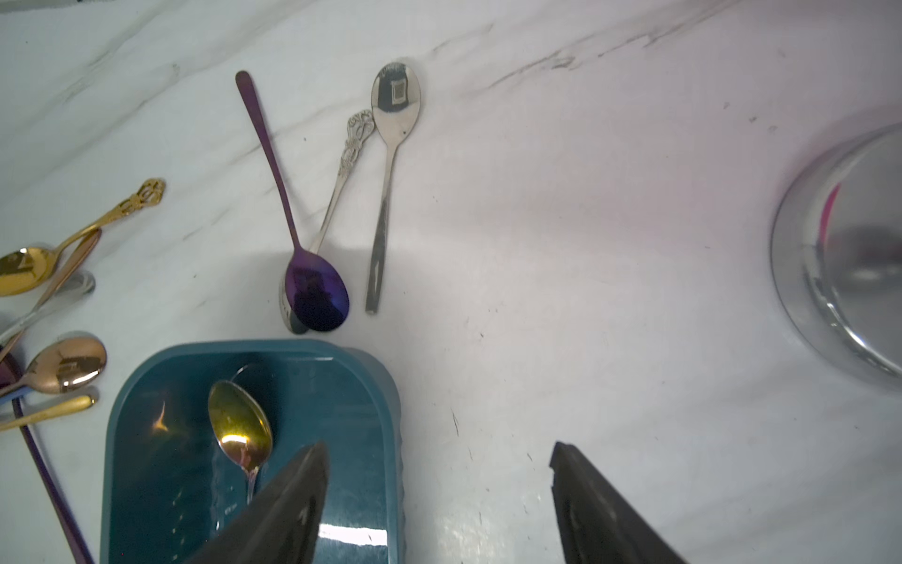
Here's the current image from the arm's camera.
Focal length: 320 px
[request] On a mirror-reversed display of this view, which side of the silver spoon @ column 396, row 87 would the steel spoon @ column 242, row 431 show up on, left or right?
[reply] Right
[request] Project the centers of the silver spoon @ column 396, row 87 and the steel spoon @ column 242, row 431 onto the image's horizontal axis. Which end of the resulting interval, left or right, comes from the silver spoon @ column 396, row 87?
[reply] Right
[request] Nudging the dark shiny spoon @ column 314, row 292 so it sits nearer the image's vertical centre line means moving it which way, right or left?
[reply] Right
